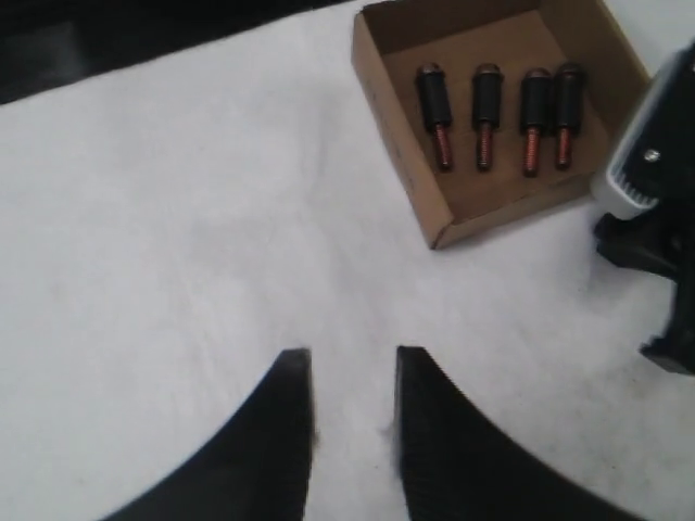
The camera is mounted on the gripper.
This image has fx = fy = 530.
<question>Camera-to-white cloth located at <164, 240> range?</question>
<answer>308 mm or so.</answer>
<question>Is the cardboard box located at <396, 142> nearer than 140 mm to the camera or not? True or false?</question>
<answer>False</answer>
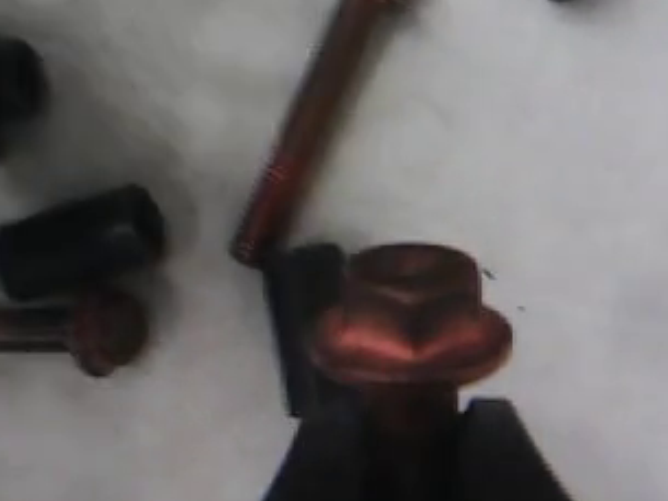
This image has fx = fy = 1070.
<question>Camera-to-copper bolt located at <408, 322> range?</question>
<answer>96 mm or so.</answer>
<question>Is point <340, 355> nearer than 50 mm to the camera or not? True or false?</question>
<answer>False</answer>
